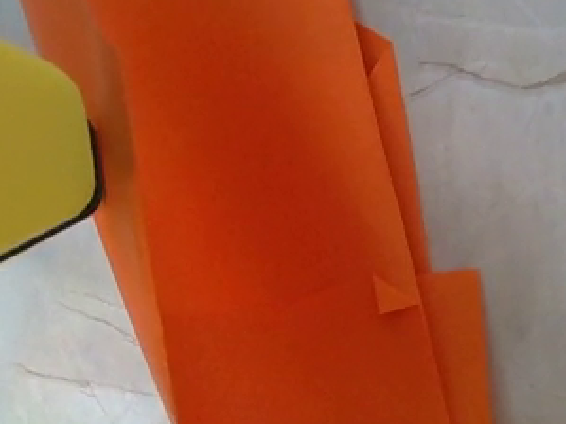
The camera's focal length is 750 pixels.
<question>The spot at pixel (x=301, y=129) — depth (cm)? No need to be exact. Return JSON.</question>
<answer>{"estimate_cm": 13}</answer>
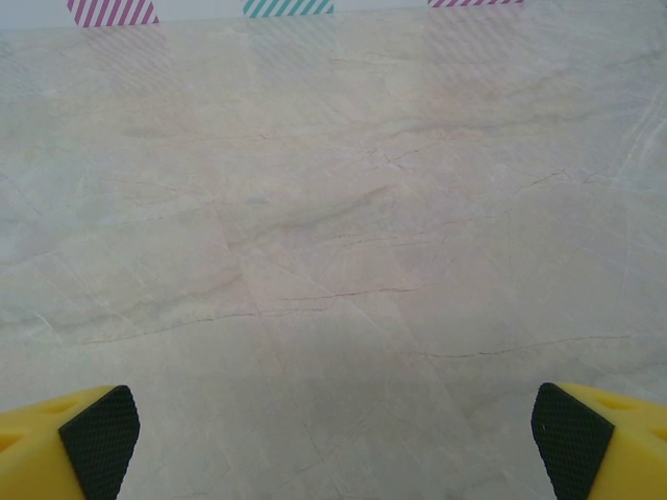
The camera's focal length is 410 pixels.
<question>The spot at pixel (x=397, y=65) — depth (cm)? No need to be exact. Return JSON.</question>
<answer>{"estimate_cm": 32}</answer>
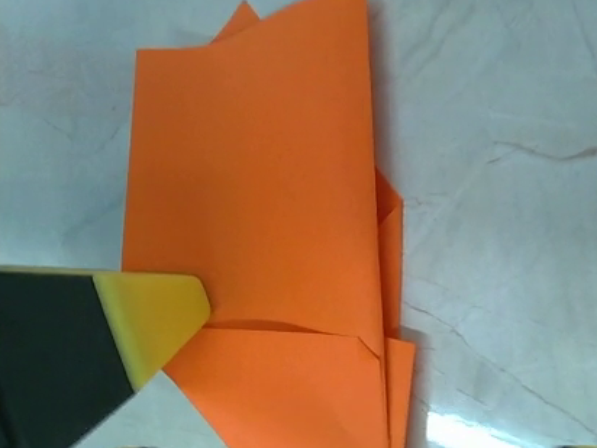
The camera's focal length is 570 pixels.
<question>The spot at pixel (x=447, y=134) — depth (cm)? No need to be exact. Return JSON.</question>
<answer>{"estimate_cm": 15}</answer>
